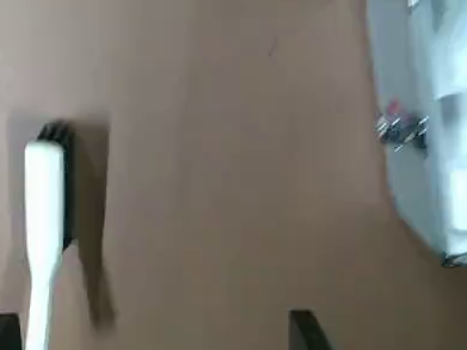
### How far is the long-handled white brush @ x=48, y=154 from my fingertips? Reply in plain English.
0.329 meters, roughly.

